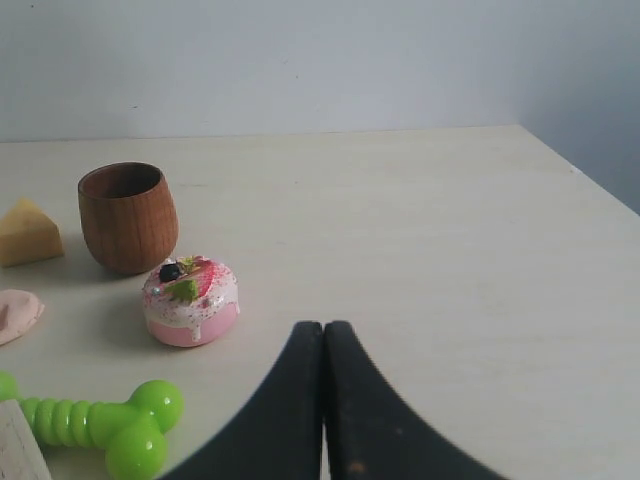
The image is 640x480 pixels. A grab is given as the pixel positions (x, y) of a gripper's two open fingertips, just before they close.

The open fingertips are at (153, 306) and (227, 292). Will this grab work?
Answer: No

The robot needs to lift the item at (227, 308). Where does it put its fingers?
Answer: [[131, 314], [246, 285]]

